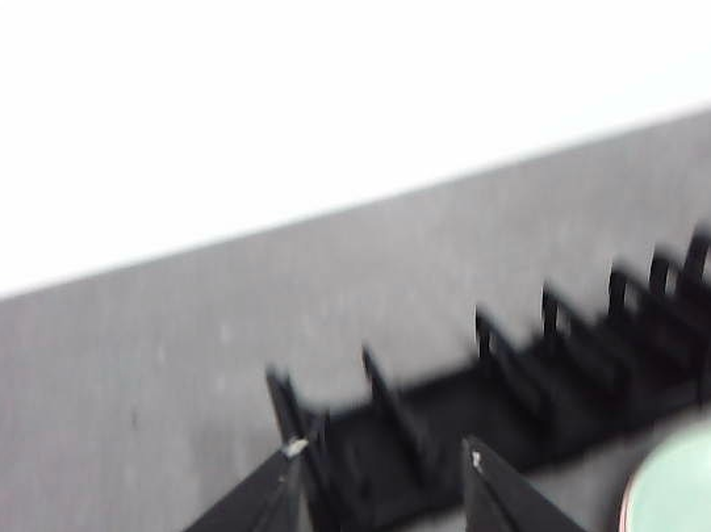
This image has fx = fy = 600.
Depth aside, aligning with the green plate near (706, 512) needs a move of 215 millimeters to the right and 192 millimeters down.
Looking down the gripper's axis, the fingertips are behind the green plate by 224 millimeters.
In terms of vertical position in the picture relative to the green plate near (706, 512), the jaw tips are further up.
